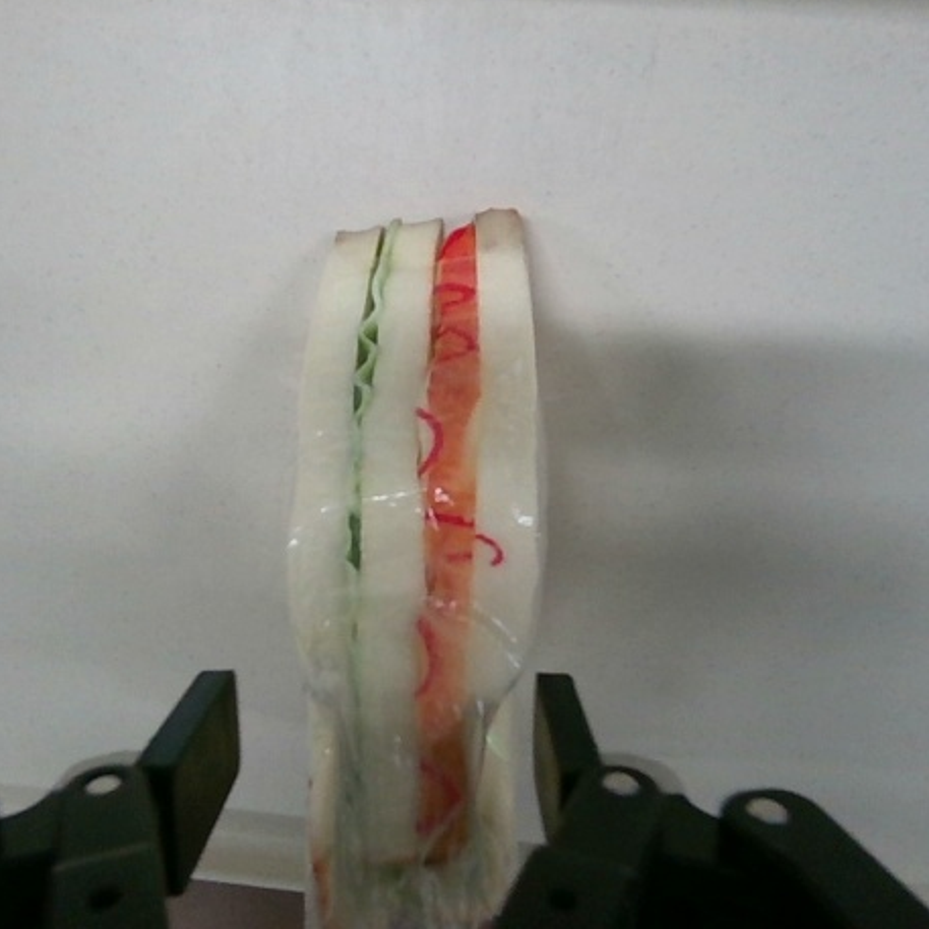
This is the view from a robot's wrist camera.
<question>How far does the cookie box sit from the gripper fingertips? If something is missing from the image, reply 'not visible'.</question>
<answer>not visible</answer>
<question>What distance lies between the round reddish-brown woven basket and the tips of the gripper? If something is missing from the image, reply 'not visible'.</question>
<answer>not visible</answer>
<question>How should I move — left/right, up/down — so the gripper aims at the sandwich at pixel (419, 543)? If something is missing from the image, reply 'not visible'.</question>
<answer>7 millimeters right and 37 millimeters up</answer>
